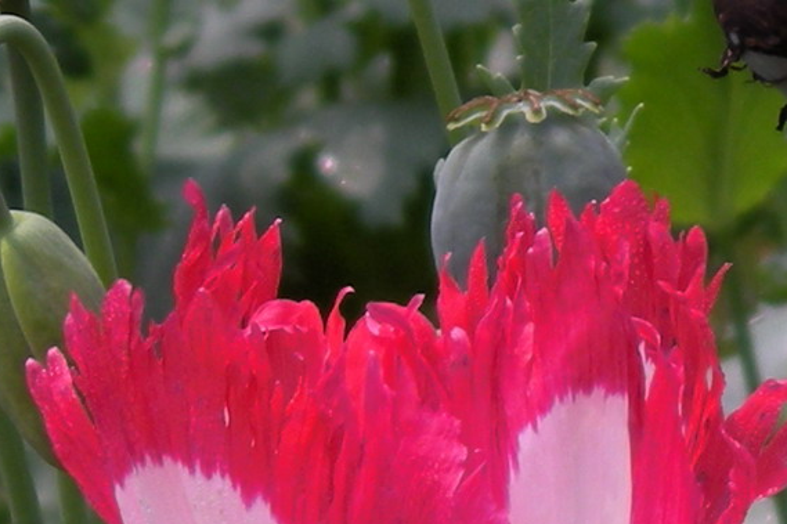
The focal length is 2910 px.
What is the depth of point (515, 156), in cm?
38.3
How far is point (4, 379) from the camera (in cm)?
35.2
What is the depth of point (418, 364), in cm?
30.9
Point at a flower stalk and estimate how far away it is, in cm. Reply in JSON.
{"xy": [58, 123], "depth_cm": 36.1}
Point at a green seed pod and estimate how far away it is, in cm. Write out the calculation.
Pixel: (24, 307)
Edge pixels: (26, 440), (29, 213)
Size in the image = √((29 - 26)² + (440 - 213)²) = 227 px
Real size ≈ 2.7 cm
Depth = focal length · real size / size in the image = 2910 · 2.7 / 227 = 34.6 cm
